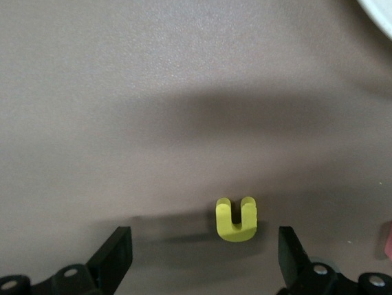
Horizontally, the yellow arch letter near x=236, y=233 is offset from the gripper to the right.
